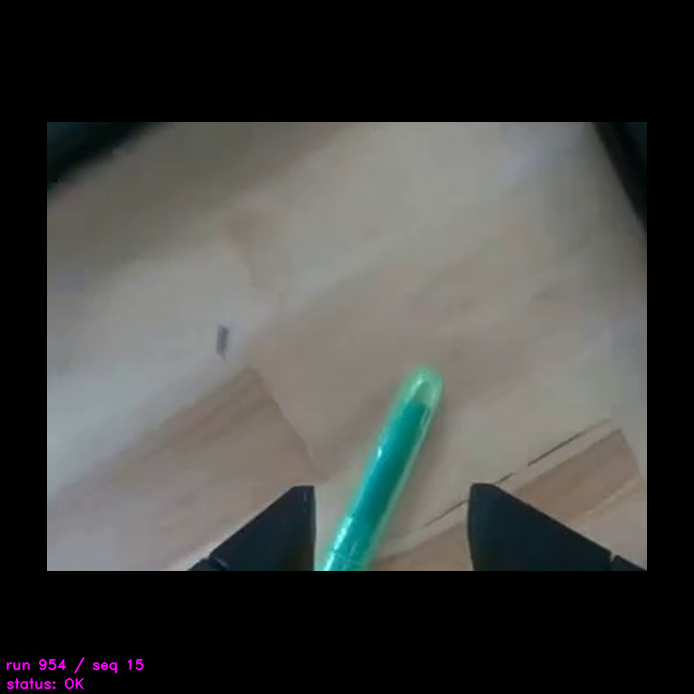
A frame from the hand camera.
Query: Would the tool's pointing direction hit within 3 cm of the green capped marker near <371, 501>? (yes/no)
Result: Yes
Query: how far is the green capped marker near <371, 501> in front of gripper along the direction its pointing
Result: 3.4 cm
